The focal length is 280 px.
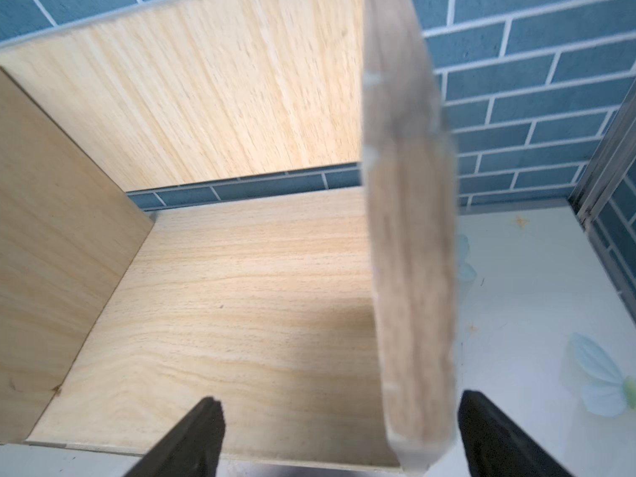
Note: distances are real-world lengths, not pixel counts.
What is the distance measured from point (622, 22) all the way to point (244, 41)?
432 millimetres

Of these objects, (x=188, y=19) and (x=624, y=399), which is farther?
(x=624, y=399)

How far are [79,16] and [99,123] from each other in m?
0.316

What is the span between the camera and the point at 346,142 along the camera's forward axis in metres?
0.159

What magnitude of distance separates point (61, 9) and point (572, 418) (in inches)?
28.83

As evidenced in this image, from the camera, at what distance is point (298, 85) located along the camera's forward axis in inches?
5.43

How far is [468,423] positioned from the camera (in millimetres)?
85

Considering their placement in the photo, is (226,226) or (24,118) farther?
(226,226)

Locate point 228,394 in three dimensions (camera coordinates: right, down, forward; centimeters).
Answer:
(-4.4, 7.2, 14.1)

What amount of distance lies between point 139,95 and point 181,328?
0.396ft

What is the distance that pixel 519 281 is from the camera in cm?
39.4

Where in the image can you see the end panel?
(411, 245)

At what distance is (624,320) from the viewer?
0.338 meters

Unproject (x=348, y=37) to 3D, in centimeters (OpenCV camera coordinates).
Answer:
(1.3, -8.0, 12.1)

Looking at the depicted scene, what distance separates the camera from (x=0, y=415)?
0.460 feet

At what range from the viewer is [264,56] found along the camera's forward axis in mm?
130

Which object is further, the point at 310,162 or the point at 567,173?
the point at 567,173

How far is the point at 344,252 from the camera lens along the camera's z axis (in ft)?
0.558
